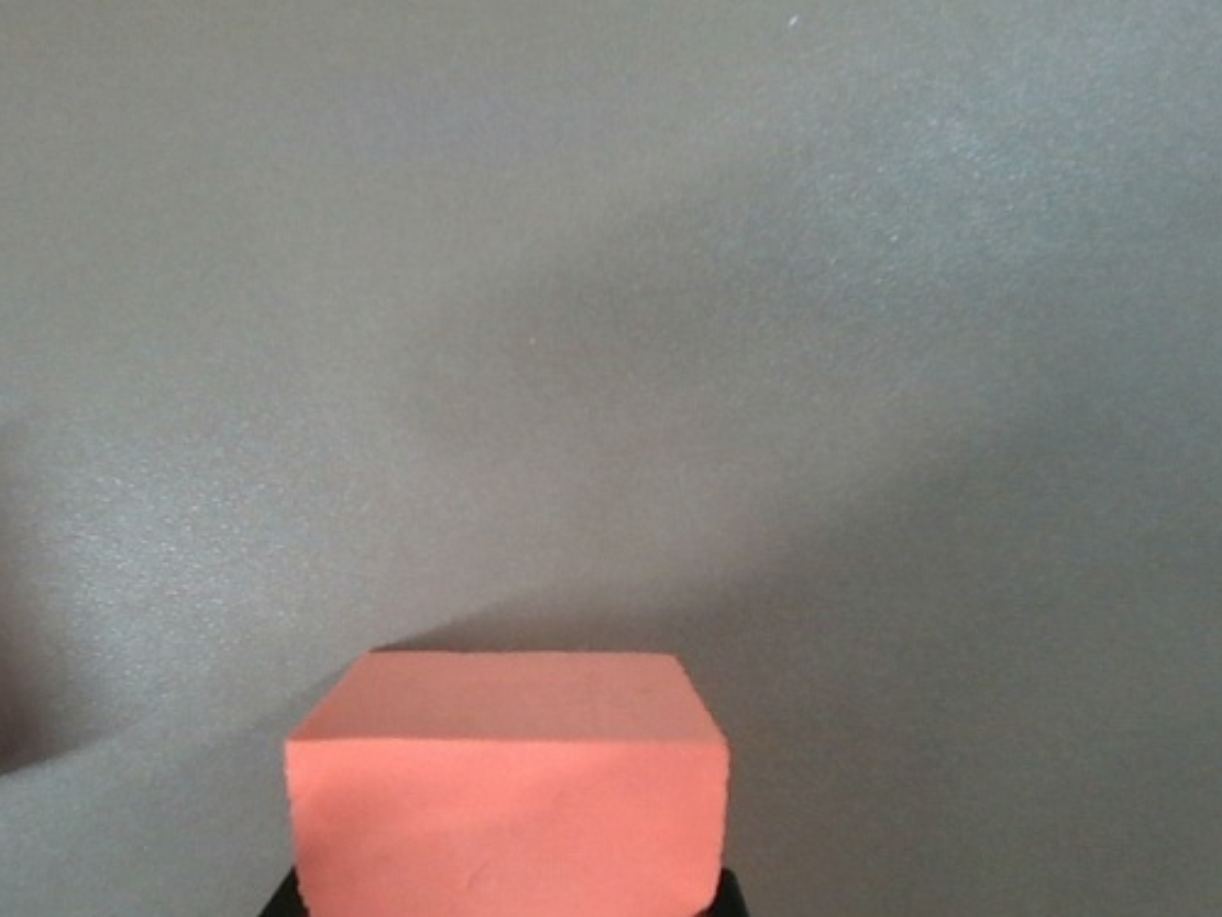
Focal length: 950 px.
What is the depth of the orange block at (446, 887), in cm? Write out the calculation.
Physical size ~ 6.0 cm
Edges: (301, 887), (714, 887)
Size in the image = 714 - 301 = 413 px
Distance from the camera = focal length * physical size / size in the image = 950 * 6.0 / 413 = 13.8 cm
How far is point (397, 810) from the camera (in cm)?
13.5
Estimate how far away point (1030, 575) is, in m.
0.19
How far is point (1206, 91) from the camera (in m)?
0.18
